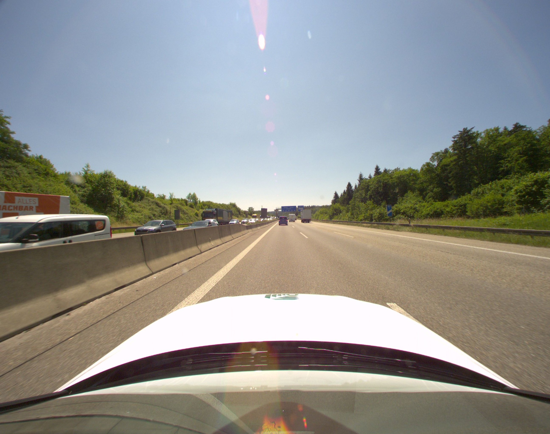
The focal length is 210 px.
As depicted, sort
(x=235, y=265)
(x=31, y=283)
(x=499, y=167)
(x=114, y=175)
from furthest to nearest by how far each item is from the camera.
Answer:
(x=499, y=167)
(x=114, y=175)
(x=235, y=265)
(x=31, y=283)

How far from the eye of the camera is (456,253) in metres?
8.27

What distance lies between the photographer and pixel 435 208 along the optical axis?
3287 cm

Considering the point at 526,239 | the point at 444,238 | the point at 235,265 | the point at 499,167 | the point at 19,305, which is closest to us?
the point at 19,305

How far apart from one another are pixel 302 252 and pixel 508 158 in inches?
2934

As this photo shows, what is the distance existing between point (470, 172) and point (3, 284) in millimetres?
78771

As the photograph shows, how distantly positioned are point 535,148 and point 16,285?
91.8 m

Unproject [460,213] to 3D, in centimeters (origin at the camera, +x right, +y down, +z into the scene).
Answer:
(2633, -39, 2982)

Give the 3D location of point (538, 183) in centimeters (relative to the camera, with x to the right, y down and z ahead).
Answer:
(2651, -324, 2101)

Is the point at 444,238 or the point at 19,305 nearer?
the point at 19,305

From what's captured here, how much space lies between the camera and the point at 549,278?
490 centimetres

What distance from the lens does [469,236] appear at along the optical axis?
13692mm

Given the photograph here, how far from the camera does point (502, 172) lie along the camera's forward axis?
6182 centimetres

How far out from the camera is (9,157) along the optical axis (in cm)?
2570

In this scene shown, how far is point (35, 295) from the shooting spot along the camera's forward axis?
320 cm

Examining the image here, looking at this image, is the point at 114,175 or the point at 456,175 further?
the point at 456,175

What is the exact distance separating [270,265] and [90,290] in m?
4.35

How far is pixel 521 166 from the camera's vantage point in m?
50.5

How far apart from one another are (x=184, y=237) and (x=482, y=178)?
77.6 metres

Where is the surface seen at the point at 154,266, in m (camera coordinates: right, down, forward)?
(-3.68, 1.48, 6.08)

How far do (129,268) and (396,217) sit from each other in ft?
154

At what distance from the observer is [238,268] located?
6303 millimetres

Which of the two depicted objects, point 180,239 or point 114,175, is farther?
point 114,175
